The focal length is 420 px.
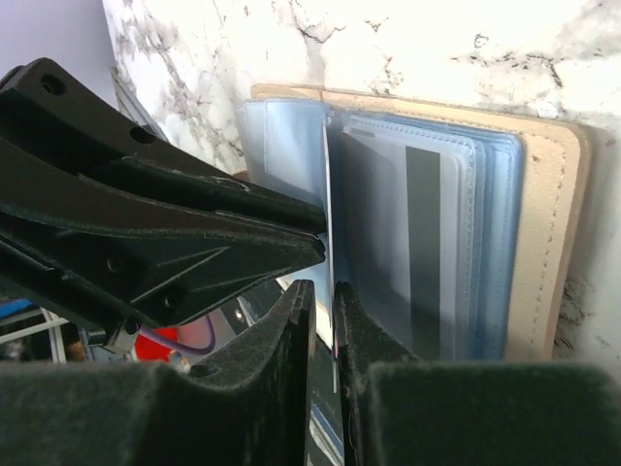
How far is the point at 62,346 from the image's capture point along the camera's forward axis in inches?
98.25

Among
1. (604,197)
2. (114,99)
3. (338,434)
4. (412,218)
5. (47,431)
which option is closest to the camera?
(47,431)

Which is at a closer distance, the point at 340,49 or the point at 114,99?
the point at 340,49

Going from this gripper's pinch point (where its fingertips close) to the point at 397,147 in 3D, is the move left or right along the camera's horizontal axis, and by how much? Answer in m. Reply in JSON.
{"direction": "right", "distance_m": 0.019}

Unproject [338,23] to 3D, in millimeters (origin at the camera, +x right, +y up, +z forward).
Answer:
(9, 70, 139)

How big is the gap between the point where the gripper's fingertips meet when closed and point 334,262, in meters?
0.02

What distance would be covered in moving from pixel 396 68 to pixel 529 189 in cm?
5.6

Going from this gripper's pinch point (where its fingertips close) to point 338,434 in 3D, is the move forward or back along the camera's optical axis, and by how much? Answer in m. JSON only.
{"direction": "forward", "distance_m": 0.094}

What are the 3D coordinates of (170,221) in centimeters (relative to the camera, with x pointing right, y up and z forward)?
(-4.7, 0.4, 14.5)

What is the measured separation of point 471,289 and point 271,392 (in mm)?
62

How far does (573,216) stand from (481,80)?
0.04 meters

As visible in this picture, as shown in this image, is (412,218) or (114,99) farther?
(114,99)

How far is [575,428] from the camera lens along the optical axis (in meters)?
0.03

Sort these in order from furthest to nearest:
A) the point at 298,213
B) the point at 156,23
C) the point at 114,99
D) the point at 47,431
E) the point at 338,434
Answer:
the point at 114,99 > the point at 156,23 > the point at 338,434 > the point at 298,213 > the point at 47,431

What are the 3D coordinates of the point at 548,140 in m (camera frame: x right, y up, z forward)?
(0.047, 0.018, 0.080)

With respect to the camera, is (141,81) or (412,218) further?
(141,81)

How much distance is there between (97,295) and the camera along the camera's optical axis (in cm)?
16.3

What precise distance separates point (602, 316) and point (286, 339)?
2.70 inches

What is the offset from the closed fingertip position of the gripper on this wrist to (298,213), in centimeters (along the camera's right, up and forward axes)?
(-1.0, 2.7, 1.5)

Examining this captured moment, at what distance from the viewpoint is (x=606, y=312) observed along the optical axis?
3.35 inches

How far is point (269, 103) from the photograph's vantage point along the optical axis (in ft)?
0.55

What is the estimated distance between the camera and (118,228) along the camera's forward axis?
0.14 meters

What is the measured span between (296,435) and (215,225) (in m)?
0.08

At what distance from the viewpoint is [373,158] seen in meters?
0.13

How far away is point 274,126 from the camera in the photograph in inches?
6.72

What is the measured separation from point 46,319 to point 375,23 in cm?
294.7

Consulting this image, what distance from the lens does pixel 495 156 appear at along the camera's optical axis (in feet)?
0.29
